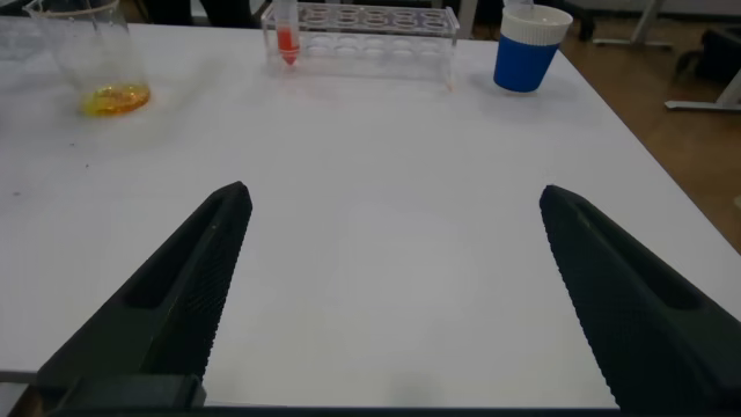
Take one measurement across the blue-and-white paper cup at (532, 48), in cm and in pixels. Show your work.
Actual size ≈ 6.3 cm
Edge pixels: (499, 44), (554, 52)
Apparent size = sqrt((554 - 499)^2 + (52 - 44)^2) = 56 px
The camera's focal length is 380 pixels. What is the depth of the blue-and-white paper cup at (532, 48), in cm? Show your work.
Distance = focal length * actual size / apparent size = 380 * 6.3 / 56 = 42.8 cm
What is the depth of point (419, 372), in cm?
22.5
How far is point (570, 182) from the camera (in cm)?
35.8
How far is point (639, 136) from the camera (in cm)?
178.8
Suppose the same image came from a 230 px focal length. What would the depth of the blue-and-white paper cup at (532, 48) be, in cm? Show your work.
Distance = focal length * actual size / apparent size = 230 * 6.3 / 56 = 25.9 cm
